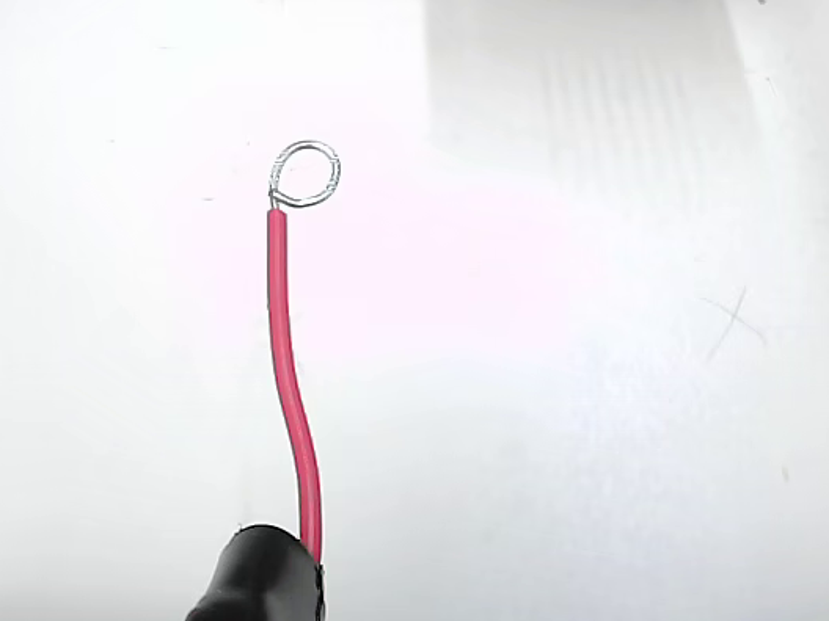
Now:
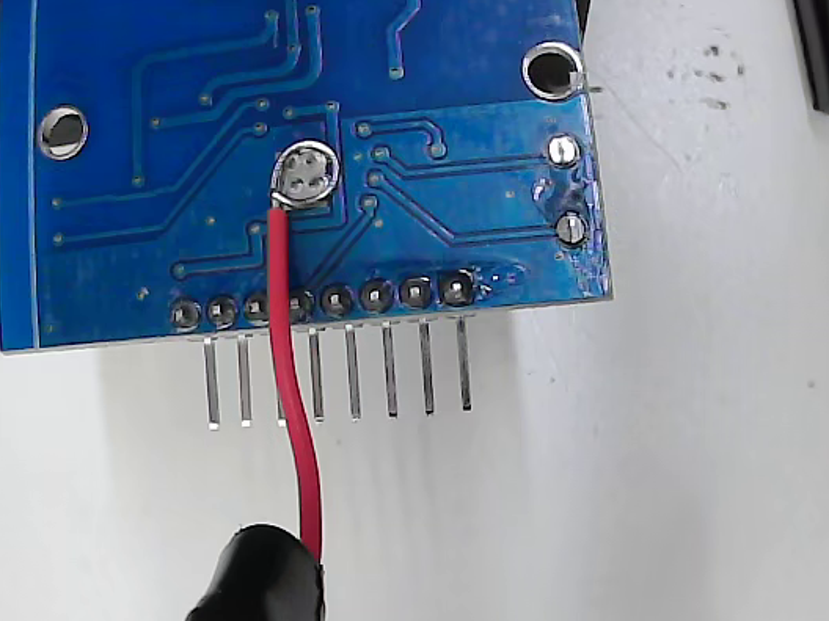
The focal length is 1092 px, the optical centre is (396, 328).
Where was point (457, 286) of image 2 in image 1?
out of view
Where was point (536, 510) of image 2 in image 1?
[766, 155]
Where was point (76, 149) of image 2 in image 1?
out of view
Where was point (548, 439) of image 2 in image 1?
[769, 113]
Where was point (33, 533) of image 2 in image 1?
[345, 152]
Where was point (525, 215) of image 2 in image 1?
out of view
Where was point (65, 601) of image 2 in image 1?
[368, 203]
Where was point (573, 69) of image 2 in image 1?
out of view
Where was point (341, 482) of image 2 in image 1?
[622, 123]
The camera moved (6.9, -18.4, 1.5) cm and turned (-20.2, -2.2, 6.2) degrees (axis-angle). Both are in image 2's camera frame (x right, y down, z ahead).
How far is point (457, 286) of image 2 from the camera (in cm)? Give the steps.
Match in image 1: out of view, so can't triangulate
Depth: about 14.1 cm
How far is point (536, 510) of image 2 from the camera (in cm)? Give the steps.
Match in image 1: (766, 155)
Lens distortion: too large to triangulate
Depth: about 21.7 cm
